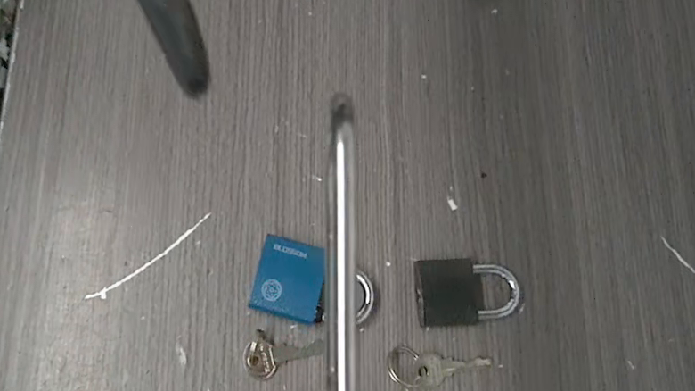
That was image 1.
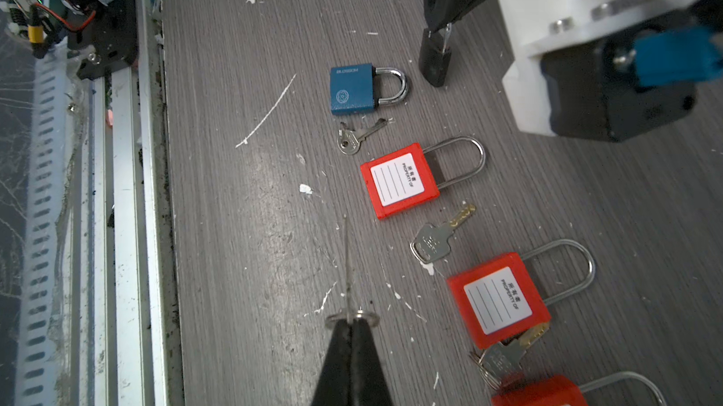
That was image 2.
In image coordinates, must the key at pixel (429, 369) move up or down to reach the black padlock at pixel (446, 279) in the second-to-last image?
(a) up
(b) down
(a)
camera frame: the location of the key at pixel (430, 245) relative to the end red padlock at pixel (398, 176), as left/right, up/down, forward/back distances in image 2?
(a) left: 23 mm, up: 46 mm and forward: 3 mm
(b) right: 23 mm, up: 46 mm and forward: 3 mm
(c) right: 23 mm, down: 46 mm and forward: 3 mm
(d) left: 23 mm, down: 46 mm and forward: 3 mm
(c)
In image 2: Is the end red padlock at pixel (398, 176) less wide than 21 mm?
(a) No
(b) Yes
(a)
